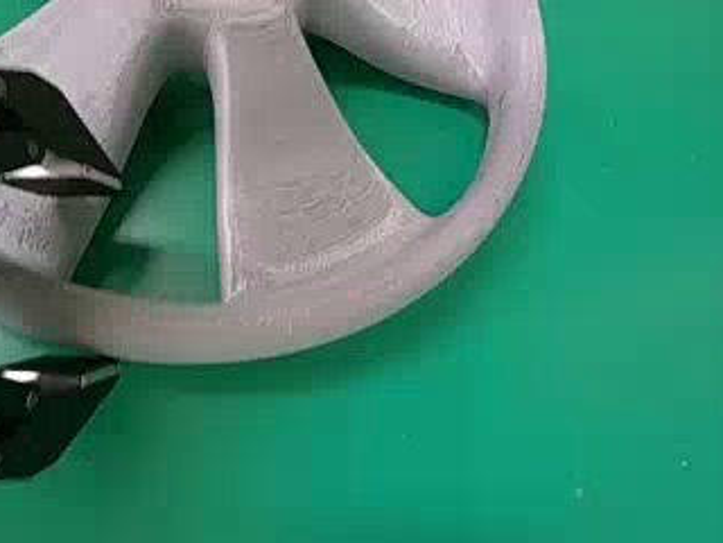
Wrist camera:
**Which is more close to camera, the spot at pixel (211, 335) or the spot at pixel (520, 440)?
Options: the spot at pixel (520, 440) | the spot at pixel (211, 335)**
the spot at pixel (211, 335)

**How much further from the camera does the spot at pixel (439, 365) appear to be than the spot at pixel (109, 458)?
Options: 0.9 inches | 0.5 inches | 4.1 inches | 2.0 inches**
2.0 inches

**Work out how far the spot at pixel (168, 107) is from the camera's viewpoint.
Options: 0.9 inches | 7.8 inches | 1.8 inches | 3.8 inches**
7.8 inches

**does the spot at pixel (489, 175) exceed 9.9 inches in distance from the camera
Options: Yes | No**
No

